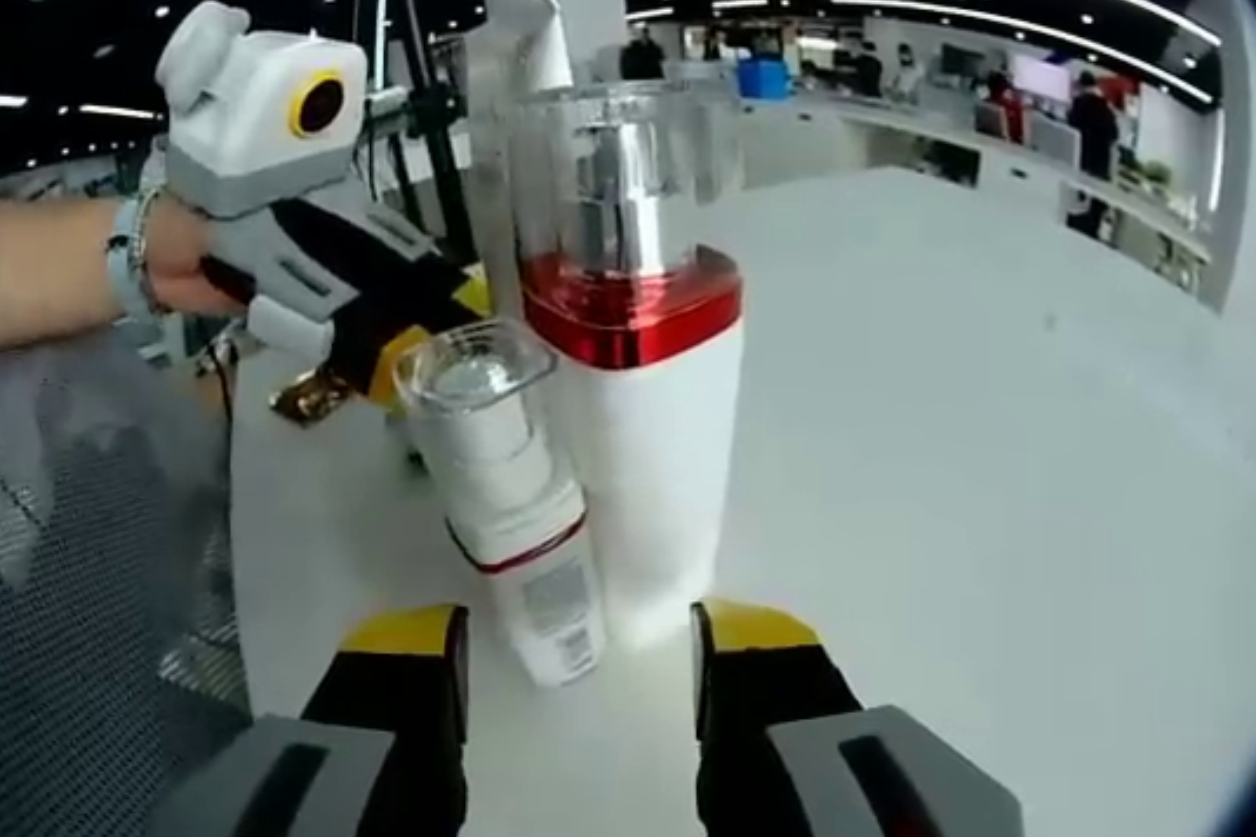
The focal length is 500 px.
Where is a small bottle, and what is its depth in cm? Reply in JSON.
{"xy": [469, 382], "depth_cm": 8.7}
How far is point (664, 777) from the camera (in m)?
0.116
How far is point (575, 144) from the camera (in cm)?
7.8
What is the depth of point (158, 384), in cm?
24.1
